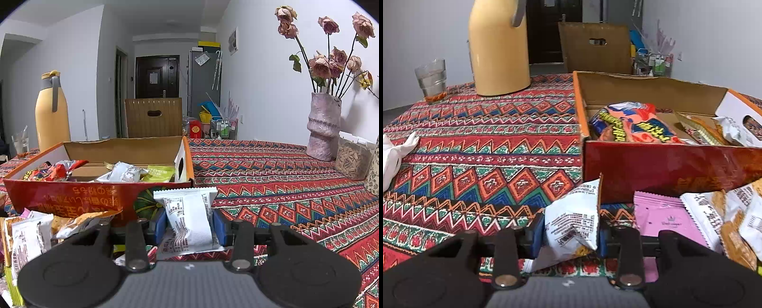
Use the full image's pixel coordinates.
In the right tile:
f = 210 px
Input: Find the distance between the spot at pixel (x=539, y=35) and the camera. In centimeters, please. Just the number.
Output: 413.9
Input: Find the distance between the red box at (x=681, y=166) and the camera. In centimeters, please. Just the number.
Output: 16.9
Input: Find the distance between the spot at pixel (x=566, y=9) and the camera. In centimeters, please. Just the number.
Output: 383.1
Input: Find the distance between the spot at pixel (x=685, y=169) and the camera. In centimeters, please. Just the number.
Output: 17.1
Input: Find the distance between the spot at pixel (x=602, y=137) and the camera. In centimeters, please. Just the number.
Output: 19.7
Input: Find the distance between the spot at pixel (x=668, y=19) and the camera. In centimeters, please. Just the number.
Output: 170.2
